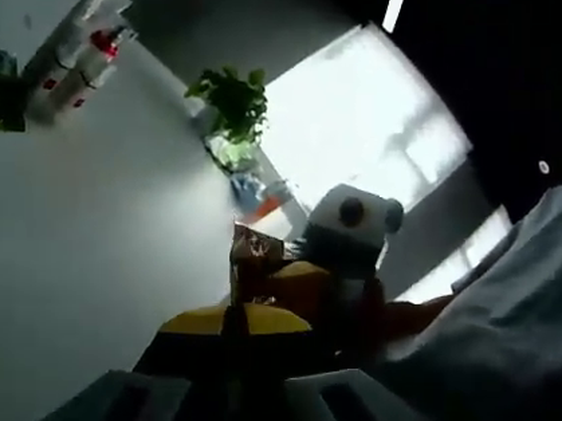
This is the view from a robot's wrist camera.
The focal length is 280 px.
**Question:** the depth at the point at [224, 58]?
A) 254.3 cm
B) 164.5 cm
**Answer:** A) 254.3 cm

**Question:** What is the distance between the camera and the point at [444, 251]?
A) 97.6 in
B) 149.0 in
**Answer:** A) 97.6 in

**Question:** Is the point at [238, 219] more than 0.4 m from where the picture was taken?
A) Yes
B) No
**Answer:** A) Yes

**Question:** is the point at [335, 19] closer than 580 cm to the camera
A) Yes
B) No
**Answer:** A) Yes

